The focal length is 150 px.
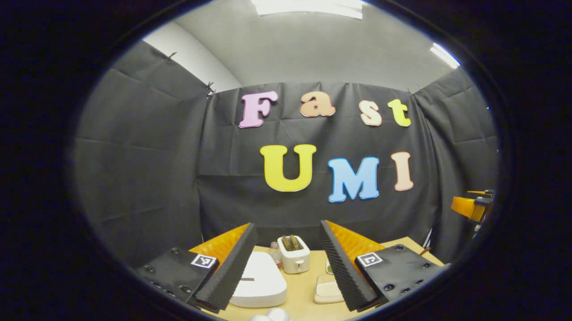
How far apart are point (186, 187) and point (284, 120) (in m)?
0.70

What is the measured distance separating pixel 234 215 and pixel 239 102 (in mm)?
718

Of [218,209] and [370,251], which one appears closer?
[370,251]

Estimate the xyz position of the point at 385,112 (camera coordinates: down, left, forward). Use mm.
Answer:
(-300, -523, 575)

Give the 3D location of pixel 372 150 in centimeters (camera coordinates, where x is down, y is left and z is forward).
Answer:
(-6.7, -40.6, 57.9)

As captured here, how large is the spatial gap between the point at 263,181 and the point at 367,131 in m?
0.57

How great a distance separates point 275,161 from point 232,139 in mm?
276

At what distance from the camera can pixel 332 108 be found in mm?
641

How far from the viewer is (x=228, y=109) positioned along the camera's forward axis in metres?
0.74

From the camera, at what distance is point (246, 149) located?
69.9 cm

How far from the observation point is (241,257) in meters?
0.09

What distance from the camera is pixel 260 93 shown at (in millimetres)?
712

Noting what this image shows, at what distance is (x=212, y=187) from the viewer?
708mm

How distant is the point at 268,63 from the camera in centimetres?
163.9

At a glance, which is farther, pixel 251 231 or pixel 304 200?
pixel 304 200

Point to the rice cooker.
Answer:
(261, 279)

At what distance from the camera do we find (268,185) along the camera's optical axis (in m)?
0.67

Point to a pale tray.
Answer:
(326, 289)

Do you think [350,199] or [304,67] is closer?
[350,199]
